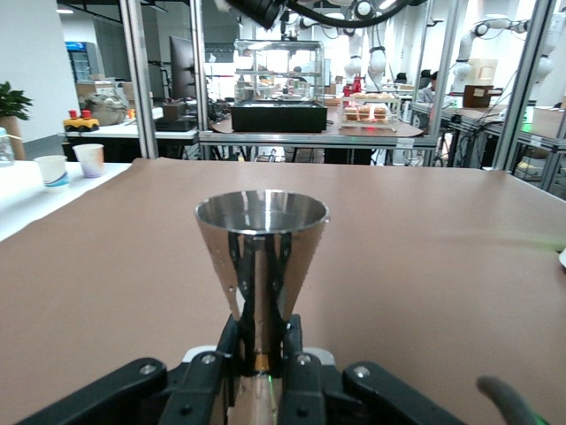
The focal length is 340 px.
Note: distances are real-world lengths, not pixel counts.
Quick check: how far is point x=493, y=260 from point x=159, y=183?
Answer: 78.7 centimetres
Which of these two is further from the camera: point x=78, y=282, point x=391, y=126?
Answer: point x=391, y=126
Can you tell how far point x=178, y=333 is from the camera?
Answer: 39.7 centimetres
distance from point x=78, y=282 to point x=391, y=126?
Answer: 175.0 centimetres
In three-dimensional space, how far apart are point x=178, y=333 and point x=488, y=398?
Answer: 32.9 centimetres
How much farther into the scene does point x=493, y=260 lie than point x=488, y=398?
Answer: 24.3 centimetres
From the camera, how far is point x=159, y=183?
Answer: 91.9 centimetres
distance camera point x=355, y=111
Answer: 189.4 centimetres
